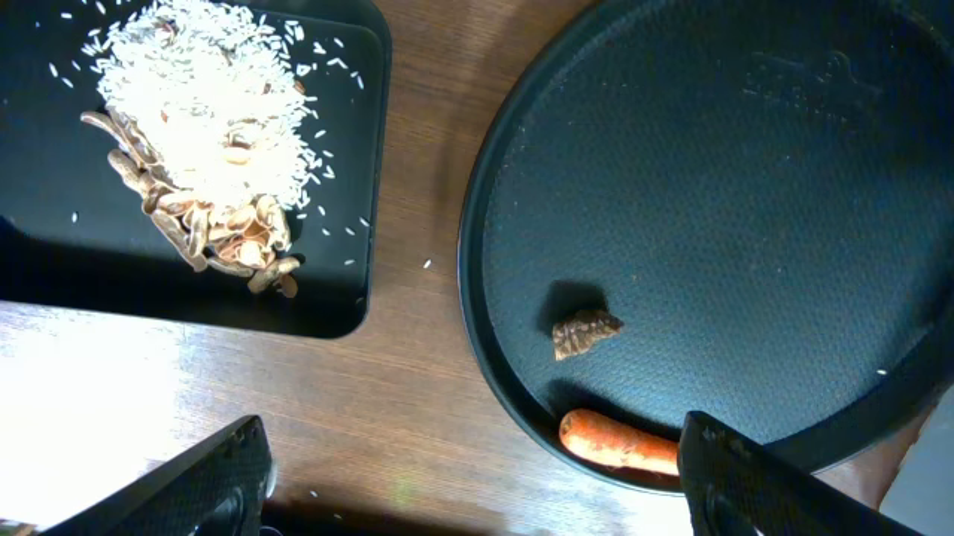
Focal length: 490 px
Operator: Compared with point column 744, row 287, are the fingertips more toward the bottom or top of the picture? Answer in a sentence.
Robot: The fingertips are nearer the bottom of the picture than point column 744, row 287.
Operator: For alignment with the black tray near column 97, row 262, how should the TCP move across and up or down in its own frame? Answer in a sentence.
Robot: The gripper should go 9.6 inches to the left and 2.3 inches down.
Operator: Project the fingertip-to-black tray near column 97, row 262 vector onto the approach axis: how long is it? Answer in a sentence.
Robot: The black tray near column 97, row 262 is 8.1 inches ahead.
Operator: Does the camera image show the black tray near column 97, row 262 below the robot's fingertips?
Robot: No.
